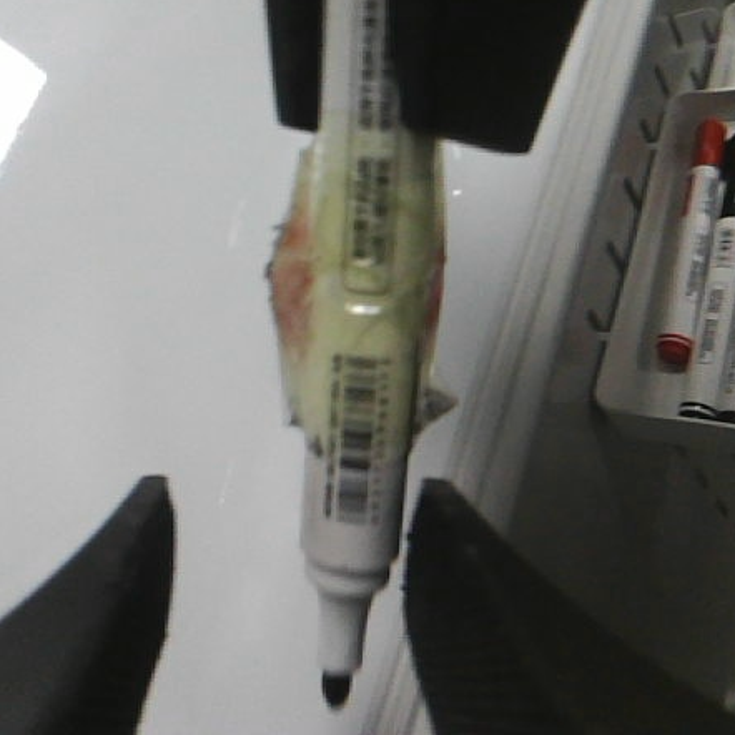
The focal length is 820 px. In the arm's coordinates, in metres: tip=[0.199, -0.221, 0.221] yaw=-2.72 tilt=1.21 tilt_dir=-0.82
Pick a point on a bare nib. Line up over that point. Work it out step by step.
Bare nib: at (336, 685)
Spot straight below the gripper: (295, 540)
Error right in the image ≈ -0.010 m (measured parallel to the ground, though from here the point appears right of the landing spot)
Error up in the image ≈ -0.012 m
Image right, in the arm's axes = (cos(yaw), sin(yaw)) = (cos(-2.72), sin(-2.72)) = (-0.912, -0.409)
Image up, in the arm's axes = (-sin(yaw), cos(yaw)) = (0.409, -0.912)
Move = error right × image right + error up × image up = -0.010 × (-0.912, -0.409) + (-0.012) × (0.409, -0.912) = (0.004, 0.015) m
Target = tip + move = (0.199, -0.221) + (0.004, 0.015) = (0.203, -0.206) m
Distance to move = √(0.004² + 0.015²) = 0.016 m
Lined up already (within 0.02 m)? 0.016 < 0.02, so yes
